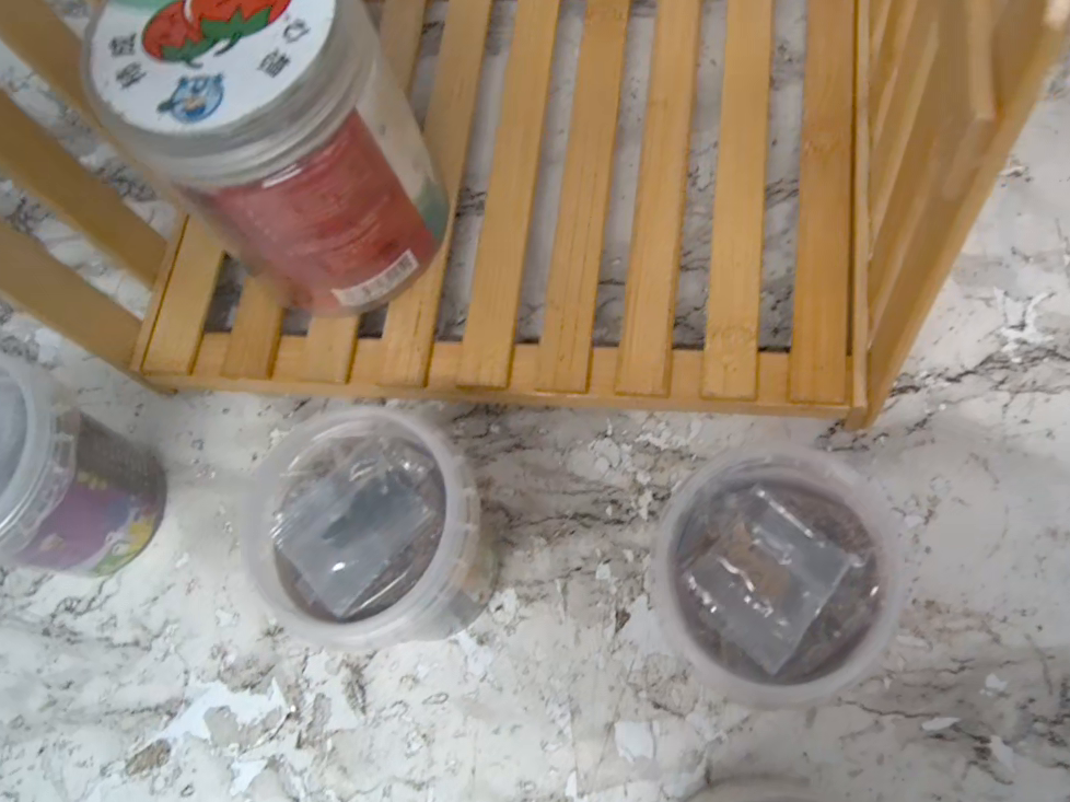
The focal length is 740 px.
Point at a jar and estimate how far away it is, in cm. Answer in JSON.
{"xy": [242, 85], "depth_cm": 20.8}
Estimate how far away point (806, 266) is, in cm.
27.4
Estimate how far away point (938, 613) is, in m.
0.257
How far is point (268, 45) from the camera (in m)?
0.212
